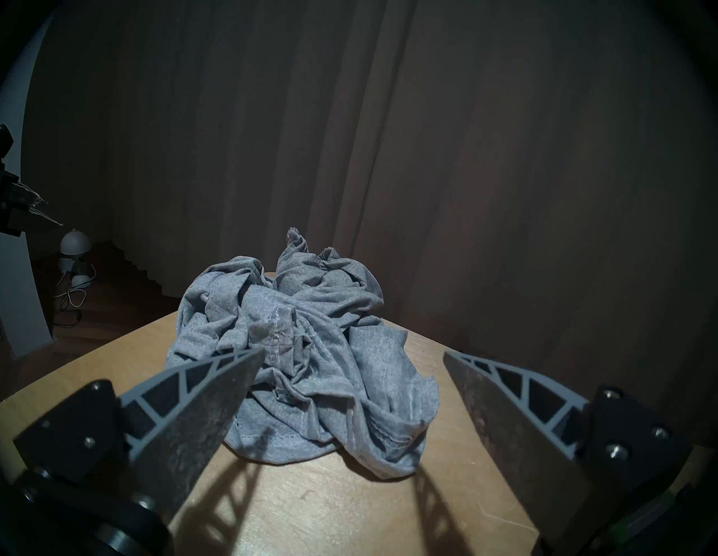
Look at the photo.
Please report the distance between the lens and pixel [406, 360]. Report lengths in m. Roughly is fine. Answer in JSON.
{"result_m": 0.21}
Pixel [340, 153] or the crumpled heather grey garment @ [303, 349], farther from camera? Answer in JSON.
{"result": "pixel [340, 153]"}
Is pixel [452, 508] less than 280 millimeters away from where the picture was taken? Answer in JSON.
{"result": true}
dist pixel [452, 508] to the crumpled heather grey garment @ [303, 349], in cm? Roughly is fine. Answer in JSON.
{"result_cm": 13}
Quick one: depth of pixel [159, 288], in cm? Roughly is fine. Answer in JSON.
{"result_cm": 145}
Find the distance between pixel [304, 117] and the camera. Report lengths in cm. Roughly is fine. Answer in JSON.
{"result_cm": 82}
